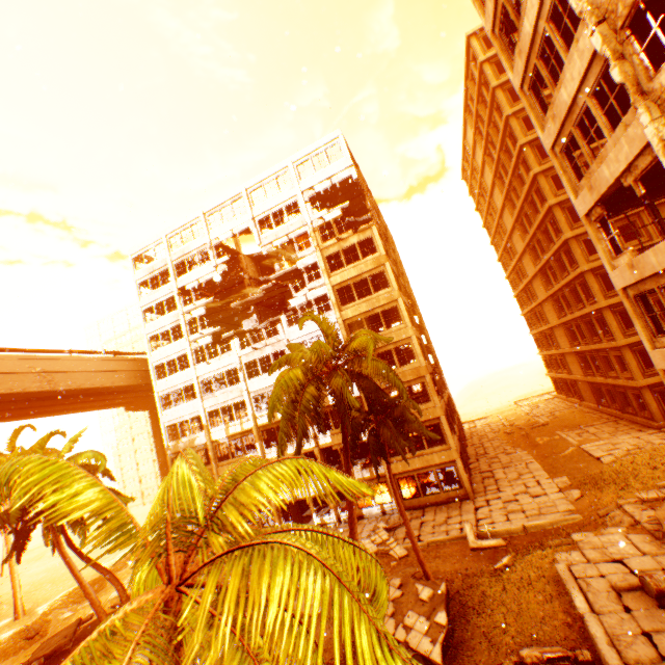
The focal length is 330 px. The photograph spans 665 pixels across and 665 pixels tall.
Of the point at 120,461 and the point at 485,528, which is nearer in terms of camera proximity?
the point at 485,528

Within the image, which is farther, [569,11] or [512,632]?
[569,11]

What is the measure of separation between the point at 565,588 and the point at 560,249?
2625cm

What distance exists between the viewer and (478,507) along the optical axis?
2066 cm

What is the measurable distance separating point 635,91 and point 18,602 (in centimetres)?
4625

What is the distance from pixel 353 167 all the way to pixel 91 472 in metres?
29.5

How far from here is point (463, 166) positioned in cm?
5088

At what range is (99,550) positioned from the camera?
137 ft

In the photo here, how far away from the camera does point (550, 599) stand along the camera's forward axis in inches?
413

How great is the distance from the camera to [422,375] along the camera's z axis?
947 inches

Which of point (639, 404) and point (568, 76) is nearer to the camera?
point (568, 76)

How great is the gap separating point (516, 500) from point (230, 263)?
33.7 m

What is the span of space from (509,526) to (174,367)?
3254cm

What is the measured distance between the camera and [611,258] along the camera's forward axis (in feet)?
39.4

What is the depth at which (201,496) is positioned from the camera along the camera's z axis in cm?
272

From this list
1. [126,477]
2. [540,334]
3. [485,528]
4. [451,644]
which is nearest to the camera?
[451,644]

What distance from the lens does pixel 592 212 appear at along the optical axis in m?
12.0

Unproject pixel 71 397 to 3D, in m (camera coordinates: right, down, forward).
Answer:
(-24.83, 6.17, 31.59)

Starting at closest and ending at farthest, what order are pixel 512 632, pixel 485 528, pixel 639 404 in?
1. pixel 512 632
2. pixel 485 528
3. pixel 639 404

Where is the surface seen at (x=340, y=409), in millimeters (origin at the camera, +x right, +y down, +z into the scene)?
(311, 3088, 13266)

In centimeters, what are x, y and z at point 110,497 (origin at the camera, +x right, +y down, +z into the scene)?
(-290, 215, 434)

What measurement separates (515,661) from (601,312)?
2553 cm

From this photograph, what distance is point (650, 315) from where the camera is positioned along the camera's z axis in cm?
1109
